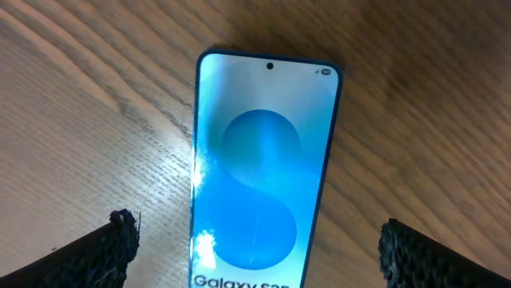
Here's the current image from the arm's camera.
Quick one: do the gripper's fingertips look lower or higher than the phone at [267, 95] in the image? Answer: Lower.
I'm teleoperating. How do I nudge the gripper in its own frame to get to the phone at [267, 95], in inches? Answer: 0.2 inches right, 1.4 inches up, 2.4 inches forward.
